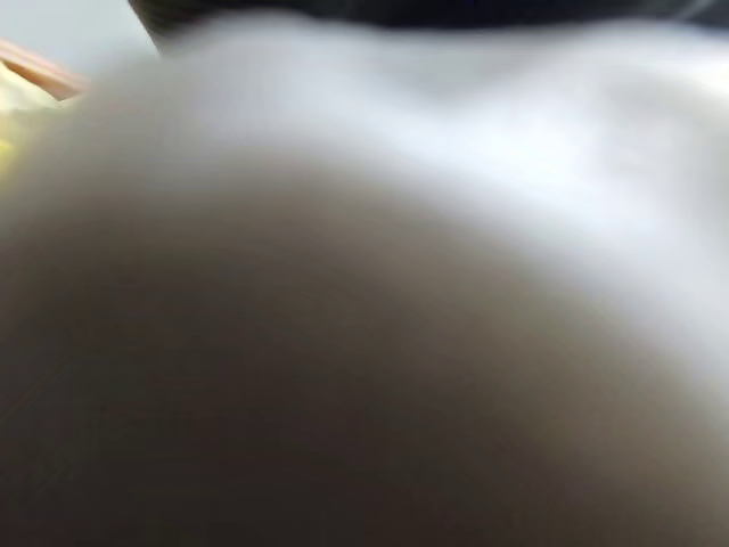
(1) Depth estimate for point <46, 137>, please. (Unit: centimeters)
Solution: 6.3 cm
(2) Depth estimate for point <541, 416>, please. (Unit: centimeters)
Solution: 4.3 cm
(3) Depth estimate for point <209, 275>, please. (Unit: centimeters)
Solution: 5.0 cm
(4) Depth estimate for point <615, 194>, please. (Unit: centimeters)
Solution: 5.1 cm
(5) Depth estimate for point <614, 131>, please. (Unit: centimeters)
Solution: 5.7 cm
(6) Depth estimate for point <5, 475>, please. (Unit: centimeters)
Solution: 4.4 cm
